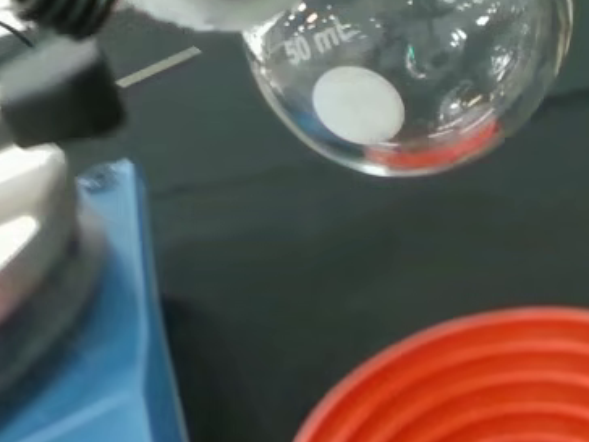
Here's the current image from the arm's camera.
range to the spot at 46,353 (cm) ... 25.6
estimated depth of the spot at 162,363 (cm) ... 26.9
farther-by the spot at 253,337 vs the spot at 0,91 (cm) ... 7.9
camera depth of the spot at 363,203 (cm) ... 40.0
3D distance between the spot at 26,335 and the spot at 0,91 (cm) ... 6.6
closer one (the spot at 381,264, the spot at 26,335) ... spot at 26,335
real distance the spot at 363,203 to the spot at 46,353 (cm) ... 17.6
